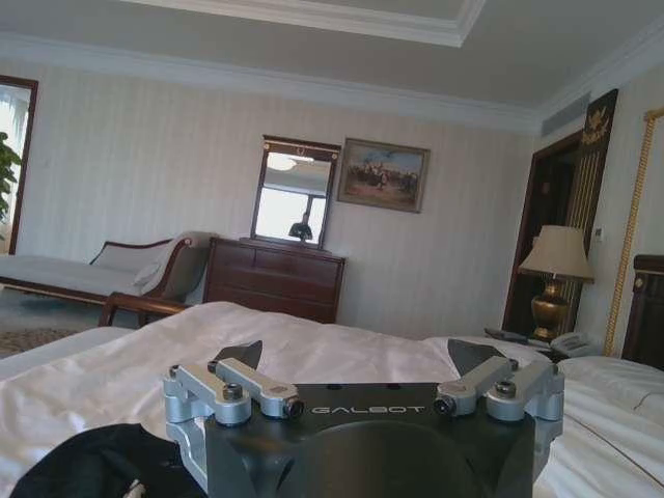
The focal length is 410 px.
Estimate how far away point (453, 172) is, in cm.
367.8
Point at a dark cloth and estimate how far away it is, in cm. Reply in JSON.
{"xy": [98, 464], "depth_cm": 58.9}
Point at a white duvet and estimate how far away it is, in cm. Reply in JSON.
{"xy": [107, 384], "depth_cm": 89.6}
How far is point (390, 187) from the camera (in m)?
3.702
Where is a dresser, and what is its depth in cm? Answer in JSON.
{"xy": [294, 280], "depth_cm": 331.6}
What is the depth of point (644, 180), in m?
2.115
